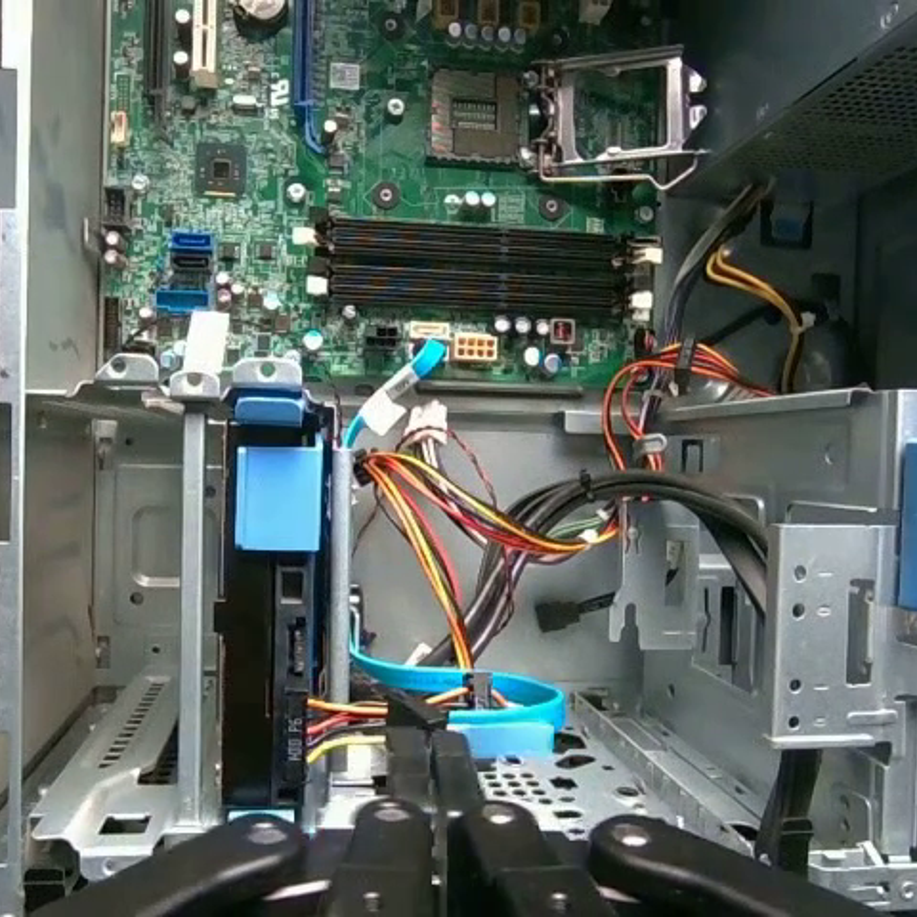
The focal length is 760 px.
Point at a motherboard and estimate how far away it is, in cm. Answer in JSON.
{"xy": [319, 170], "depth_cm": 32.9}
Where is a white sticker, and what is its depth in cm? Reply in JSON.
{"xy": [344, 75], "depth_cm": 33.0}
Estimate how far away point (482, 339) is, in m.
0.328
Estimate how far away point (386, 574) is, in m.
0.352
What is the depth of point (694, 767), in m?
0.293
